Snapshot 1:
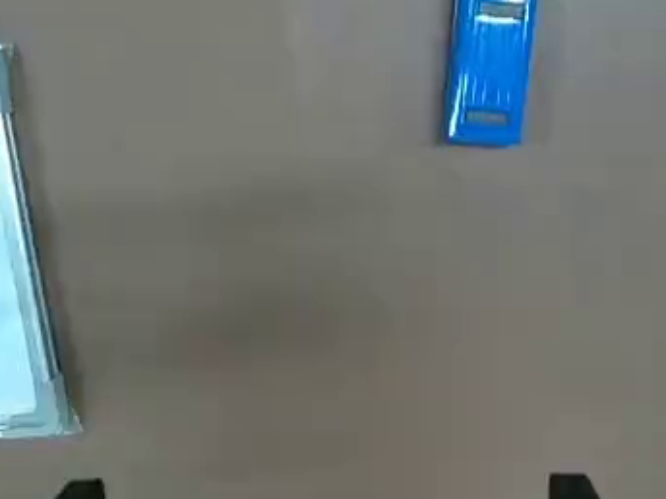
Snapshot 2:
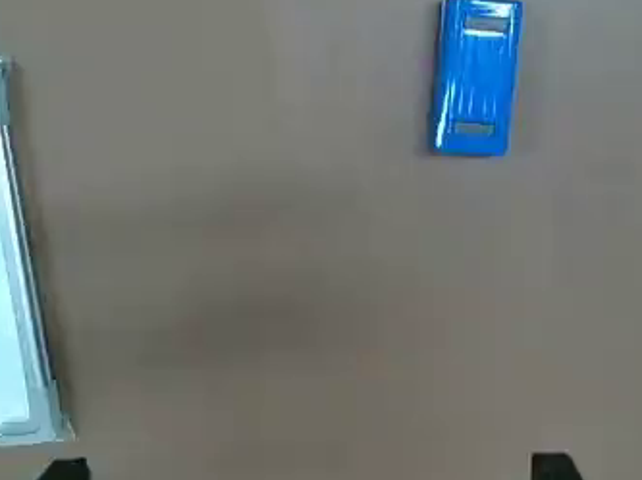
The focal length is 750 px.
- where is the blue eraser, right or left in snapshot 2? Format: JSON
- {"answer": "right"}
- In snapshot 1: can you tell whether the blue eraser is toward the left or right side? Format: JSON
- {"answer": "right"}
